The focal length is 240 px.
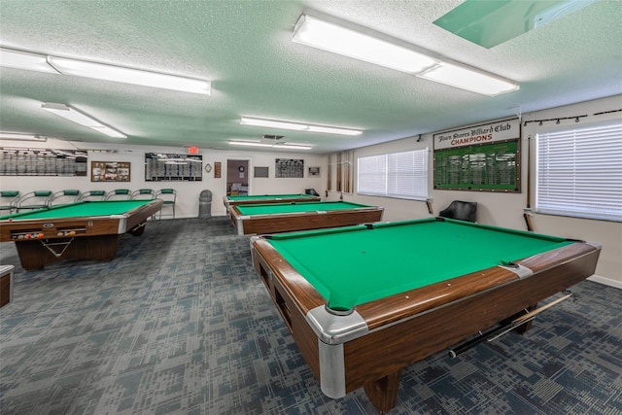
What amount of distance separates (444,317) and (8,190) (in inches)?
384

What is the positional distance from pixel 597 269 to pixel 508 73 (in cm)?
285

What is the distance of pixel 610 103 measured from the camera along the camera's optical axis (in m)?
2.87

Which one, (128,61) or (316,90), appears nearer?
(128,61)

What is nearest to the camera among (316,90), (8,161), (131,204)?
(316,90)

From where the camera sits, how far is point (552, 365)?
5.42ft

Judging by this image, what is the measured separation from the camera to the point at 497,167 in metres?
3.93

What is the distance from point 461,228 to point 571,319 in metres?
1.20

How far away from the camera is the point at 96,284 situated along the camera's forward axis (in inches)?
113

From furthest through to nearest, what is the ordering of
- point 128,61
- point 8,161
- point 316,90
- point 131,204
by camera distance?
point 8,161 > point 131,204 > point 316,90 > point 128,61

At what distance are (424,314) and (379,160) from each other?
6035 mm

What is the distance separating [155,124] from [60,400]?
4.33 meters

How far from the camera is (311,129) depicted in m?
4.59

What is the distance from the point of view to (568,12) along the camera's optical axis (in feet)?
4.41

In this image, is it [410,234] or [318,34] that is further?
[410,234]

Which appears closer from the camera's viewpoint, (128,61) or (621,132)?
(128,61)

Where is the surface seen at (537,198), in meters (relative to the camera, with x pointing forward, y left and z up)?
(3.54, -3.37, 0.13)

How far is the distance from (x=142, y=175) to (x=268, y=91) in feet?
20.8

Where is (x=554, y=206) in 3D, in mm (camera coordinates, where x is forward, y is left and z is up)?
(3387, -3456, 14)

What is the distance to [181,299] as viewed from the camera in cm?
253

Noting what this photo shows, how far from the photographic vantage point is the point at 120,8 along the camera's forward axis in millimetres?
1440

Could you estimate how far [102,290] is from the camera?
271 centimetres

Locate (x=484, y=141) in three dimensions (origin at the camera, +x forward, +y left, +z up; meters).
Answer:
(4.12, -3.00, 1.14)
